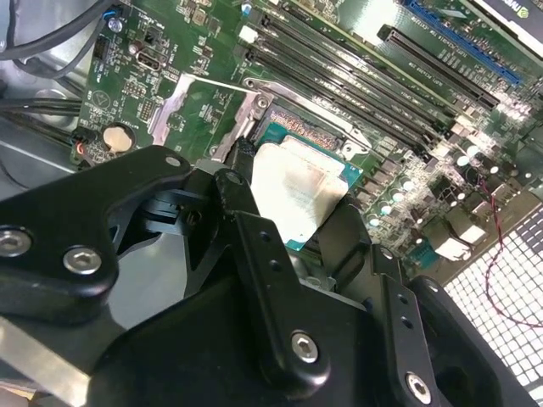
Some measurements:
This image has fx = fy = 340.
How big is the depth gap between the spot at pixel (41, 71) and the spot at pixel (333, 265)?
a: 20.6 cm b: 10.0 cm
b: 10.0 cm
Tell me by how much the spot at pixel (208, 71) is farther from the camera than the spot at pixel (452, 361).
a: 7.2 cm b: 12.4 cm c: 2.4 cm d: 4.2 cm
b: 12.4 cm
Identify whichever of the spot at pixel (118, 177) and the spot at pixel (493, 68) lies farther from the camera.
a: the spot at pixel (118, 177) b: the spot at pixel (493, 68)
b: the spot at pixel (493, 68)
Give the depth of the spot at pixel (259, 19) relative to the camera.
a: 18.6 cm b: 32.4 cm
a: 18.6 cm
